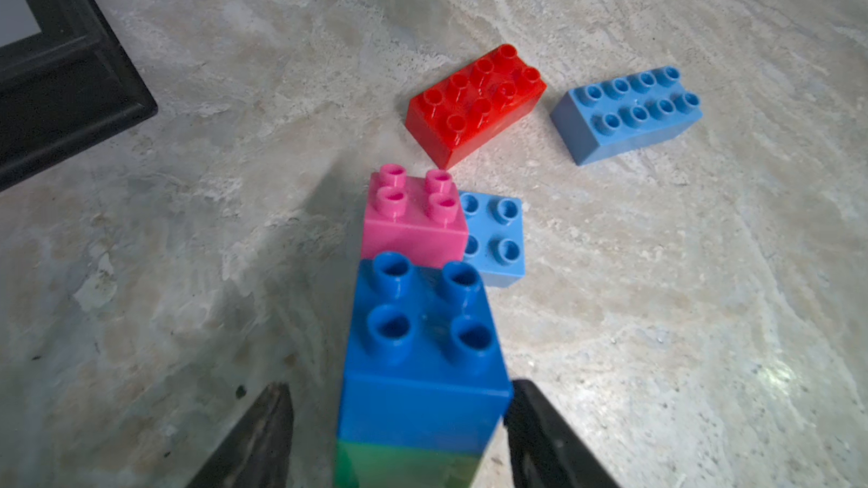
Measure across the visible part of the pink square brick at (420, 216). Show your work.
True span ≈ 3.0 cm
Opposite edges: (365, 210), (466, 222)
Apparent span = √((466 − 365)² + (222 − 210)²) = 102 px
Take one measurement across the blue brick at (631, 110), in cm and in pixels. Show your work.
True span ≈ 6.9 cm
Opposite edges: (559, 132), (693, 93)
Apparent span = √((693 − 559)² + (132 − 93)²) = 140 px
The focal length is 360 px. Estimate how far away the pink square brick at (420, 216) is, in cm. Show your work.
Depth = focal length × true span ÷ apparent span = 360 × 3.0 ÷ 102 = 10.6 cm
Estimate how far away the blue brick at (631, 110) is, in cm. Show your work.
Depth = focal length × true span ÷ apparent span = 360 × 6.9 ÷ 140 = 17.7 cm
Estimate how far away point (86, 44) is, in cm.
13.8
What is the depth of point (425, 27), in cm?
21.0
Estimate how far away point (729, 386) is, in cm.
14.8
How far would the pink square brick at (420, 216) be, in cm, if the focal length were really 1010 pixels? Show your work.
Depth = focal length × true span ÷ apparent span = 1010 × 3.0 ÷ 102 = 29.7 cm
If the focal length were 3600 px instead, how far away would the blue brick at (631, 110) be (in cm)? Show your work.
Depth = focal length × true span ÷ apparent span = 3600 × 6.9 ÷ 140 = 177.4 cm
